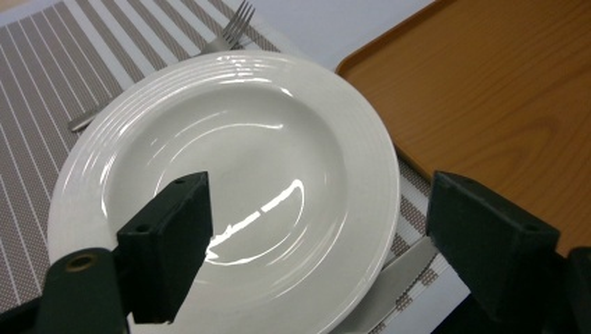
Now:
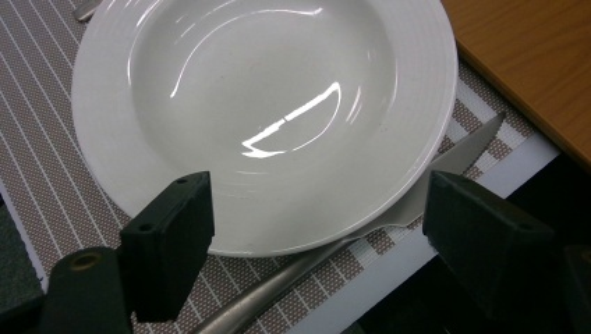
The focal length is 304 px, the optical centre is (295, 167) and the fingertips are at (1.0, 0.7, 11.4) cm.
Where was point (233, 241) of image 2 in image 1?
out of view
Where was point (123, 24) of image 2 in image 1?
[108, 139]
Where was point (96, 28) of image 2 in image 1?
[90, 136]
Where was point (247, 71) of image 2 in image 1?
[218, 178]
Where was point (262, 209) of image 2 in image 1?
[219, 323]
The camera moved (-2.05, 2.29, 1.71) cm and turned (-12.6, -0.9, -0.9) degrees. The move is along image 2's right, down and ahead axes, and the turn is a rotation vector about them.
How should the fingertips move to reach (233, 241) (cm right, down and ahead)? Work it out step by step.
Same point in image 1: out of view, so can't triangulate
Depth ≈ 14.2 cm
Right of the camera = (x - centre x) · depth / focal length = (233 - 295) · 14.2 / 304 = -2.9 cm
Down from the camera = (y - centre y) · depth / focal length = (241 - 167) · 14.2 / 304 = 3.5 cm
From the fingertips = (right, down, depth) - fingertips = (-2.9, 3.5, 14.2) - (1.0, 0.7, 11.4) = (-3.9, 2.8, 2.8) cm
Between the fingers? no
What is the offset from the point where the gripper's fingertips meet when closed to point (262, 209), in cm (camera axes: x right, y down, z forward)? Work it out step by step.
Same point in image 1: (219, 323)
Lens distortion: small
Corrected for the turn = (219, 323) rotated by (12.6, 0.9, 0.9) degrees = (228, 245)
Disparity in y = 245 - 209 = 36 px
Pixels from centre = 245 - 167 = 78 px
Depth = (focal length · move down - pixels from centre · move ahead) / disparity = (304 · 2.29 - 78 · 1.71) / 36 = (696.16 - 133.38) / 36 = 562.78 / 36 = 15.6 cm
Right of the camera = (x - centre x) · depth / focal length = (262 - 295) · 15.6 / 304 = -1.7 cm
Down from the camera = (y - centre y) · depth / focal length = (209 - 167) · 15.6 / 304 = 2.2 cm
From the fingertips = (right, down, depth) - fingertips = (-1.7, 2.2, 15.6) - (1.0, 0.7, 11.4) = (-2.7, 1.5, 4.2) cm
Between the fingers? no
